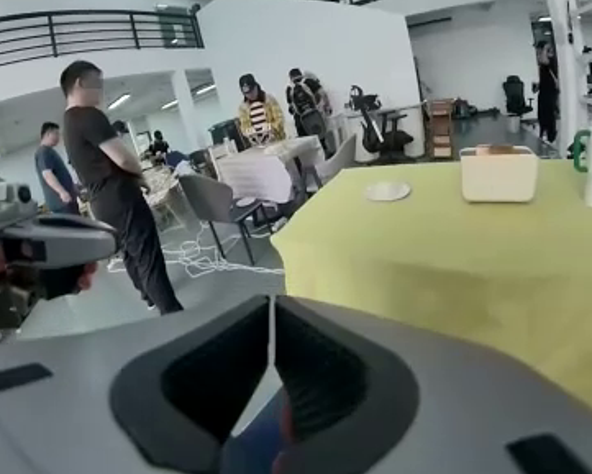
**From where this photo was taken, how far away is the spot at (x=97, y=317)? Measure in m. Tell me briefly.**
About 1.75 metres.

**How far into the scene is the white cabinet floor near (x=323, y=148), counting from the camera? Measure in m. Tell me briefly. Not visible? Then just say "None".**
None

